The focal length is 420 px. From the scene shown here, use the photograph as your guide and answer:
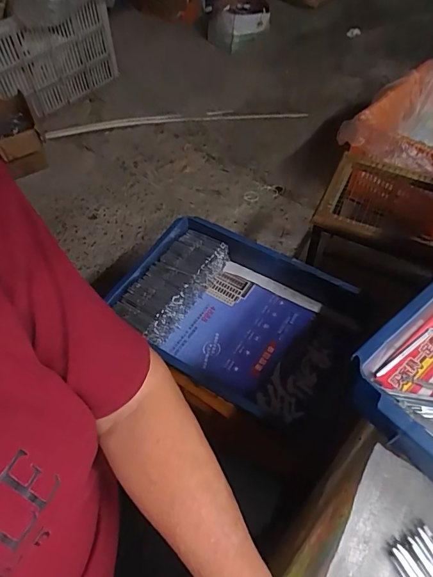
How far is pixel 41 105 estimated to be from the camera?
1.32 m

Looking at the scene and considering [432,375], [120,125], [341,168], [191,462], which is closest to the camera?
[191,462]

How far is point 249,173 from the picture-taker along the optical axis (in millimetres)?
1297

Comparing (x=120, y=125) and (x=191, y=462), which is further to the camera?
(x=120, y=125)

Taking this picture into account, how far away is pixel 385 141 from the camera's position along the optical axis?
1.01 meters

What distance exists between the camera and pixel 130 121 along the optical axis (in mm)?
1370

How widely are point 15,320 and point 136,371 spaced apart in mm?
119

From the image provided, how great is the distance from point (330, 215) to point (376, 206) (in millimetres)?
421

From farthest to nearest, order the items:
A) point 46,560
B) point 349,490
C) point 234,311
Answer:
point 234,311
point 349,490
point 46,560

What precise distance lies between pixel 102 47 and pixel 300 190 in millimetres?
785

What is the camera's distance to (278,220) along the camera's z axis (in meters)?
1.23

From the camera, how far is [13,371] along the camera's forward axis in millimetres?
214

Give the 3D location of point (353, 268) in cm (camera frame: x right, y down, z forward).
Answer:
(34.3, -4.9, 105.0)

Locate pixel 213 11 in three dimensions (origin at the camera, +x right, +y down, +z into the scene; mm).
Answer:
(-11, -1014, 1527)

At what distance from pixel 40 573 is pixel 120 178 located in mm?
1168

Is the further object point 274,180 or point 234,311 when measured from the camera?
point 274,180

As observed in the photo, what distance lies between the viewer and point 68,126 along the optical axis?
141.4cm

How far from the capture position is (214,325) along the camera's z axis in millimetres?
779

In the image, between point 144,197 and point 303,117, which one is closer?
point 144,197

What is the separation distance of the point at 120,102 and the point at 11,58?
0.35 meters

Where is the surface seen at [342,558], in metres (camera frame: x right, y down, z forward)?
(0.104, 0.223, 0.344)

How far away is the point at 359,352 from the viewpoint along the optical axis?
37.0 cm

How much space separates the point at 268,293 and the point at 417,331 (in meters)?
0.37
